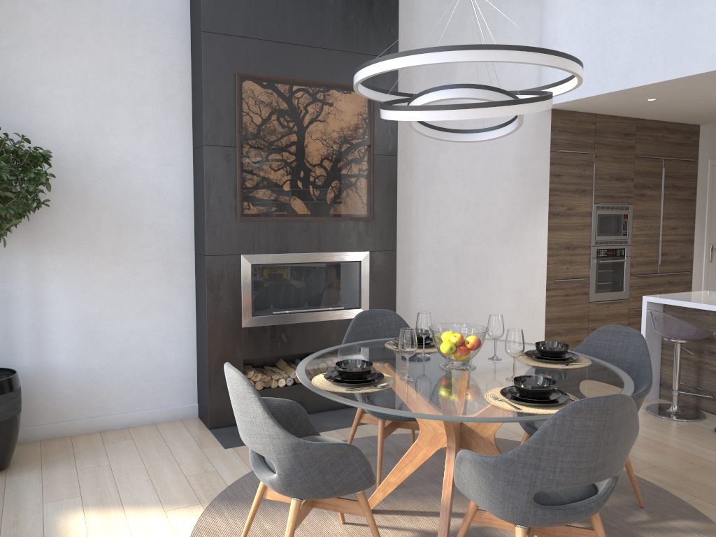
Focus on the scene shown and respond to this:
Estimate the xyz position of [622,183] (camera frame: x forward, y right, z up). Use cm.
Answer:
(644, 275, 88)

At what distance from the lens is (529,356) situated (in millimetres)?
3011

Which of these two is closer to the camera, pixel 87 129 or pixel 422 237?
pixel 87 129

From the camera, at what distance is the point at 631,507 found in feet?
10.3

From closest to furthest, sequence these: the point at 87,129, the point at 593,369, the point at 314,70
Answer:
the point at 593,369
the point at 87,129
the point at 314,70

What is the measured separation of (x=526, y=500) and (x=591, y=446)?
0.29 metres

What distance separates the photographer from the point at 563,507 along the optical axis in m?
2.17

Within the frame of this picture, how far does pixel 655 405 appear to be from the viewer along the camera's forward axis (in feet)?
15.8

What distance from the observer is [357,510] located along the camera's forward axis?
100 inches

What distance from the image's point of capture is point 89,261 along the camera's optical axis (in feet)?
13.6

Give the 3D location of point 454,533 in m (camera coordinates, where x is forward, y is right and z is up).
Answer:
(2.87, 0.45, -1.23)

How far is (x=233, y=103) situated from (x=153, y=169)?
726mm

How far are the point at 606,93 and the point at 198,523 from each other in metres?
4.48

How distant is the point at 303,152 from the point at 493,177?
2.04 m

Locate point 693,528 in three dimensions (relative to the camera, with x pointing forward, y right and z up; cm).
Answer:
(293, 159, -123)

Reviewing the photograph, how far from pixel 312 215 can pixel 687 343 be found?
3066 mm

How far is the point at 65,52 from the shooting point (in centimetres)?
397

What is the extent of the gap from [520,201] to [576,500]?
3.94 metres

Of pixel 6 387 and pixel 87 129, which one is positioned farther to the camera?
pixel 87 129

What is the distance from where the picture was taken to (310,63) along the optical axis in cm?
441

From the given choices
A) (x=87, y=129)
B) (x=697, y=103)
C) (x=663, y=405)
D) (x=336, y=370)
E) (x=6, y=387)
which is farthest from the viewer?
(x=697, y=103)

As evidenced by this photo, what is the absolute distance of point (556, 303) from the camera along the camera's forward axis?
6.14 m

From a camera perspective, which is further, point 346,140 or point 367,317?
point 346,140
